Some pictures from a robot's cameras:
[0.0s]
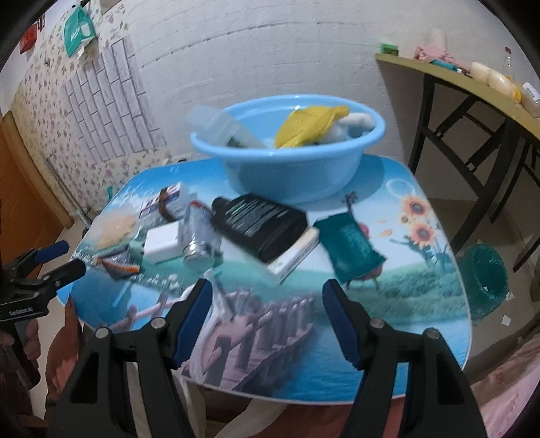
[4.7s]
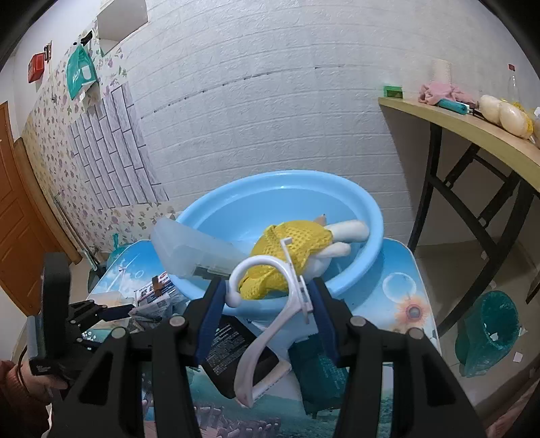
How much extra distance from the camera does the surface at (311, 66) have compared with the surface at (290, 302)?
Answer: About 0.372 meters.
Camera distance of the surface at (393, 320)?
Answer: About 0.187 meters.
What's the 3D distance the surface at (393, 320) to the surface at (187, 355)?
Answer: About 0.222 meters.
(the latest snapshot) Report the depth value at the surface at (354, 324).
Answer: About 0.074 meters.
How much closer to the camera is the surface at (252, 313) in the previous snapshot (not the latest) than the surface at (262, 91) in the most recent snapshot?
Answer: 0.388 meters.
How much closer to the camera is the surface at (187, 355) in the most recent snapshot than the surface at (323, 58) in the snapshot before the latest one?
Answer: 0.442 meters.
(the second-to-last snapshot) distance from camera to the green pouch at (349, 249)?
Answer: About 0.189 meters.
